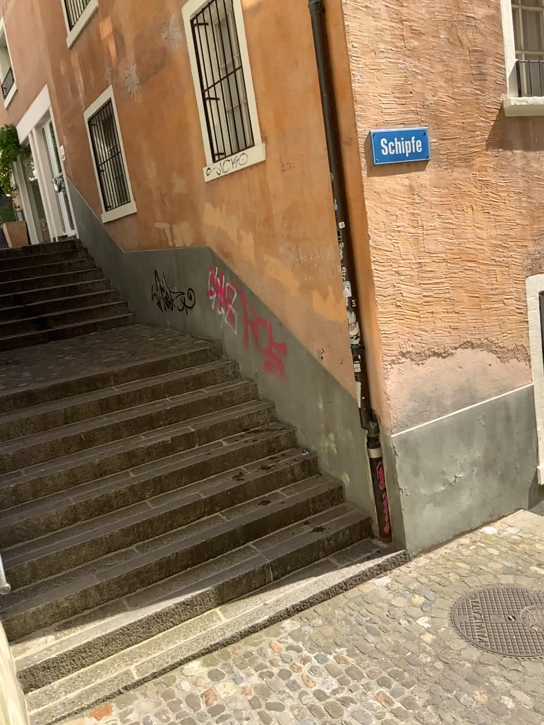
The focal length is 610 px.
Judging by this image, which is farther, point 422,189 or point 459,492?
point 459,492

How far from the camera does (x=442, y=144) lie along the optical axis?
424 cm

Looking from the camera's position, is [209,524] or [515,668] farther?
[209,524]

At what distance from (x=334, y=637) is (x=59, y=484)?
7.53 ft

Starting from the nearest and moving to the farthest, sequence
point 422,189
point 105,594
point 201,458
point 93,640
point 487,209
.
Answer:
point 93,640, point 105,594, point 422,189, point 487,209, point 201,458

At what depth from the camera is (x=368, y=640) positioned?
3549 millimetres

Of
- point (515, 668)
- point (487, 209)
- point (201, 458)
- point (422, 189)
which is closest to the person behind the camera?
point (515, 668)

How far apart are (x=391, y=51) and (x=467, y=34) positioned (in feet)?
2.39

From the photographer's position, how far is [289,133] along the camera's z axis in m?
4.46

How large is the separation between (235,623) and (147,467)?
1492 mm

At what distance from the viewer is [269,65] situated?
434 cm

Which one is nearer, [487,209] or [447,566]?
[447,566]

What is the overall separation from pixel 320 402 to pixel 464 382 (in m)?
1.11

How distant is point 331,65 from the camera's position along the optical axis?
3.85 m

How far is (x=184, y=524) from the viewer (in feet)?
14.6

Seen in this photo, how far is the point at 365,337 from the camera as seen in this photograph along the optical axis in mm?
4109

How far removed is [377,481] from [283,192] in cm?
231

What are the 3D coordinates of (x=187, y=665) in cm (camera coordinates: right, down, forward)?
(-50, 177, 350)

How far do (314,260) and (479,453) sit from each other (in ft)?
6.47

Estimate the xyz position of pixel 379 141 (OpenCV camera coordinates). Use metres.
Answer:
(0.70, -1.43, 3.95)

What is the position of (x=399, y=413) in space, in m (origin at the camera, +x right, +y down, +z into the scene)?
(0.90, 0.38, 4.31)

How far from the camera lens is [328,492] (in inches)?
191

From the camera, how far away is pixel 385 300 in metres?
4.12
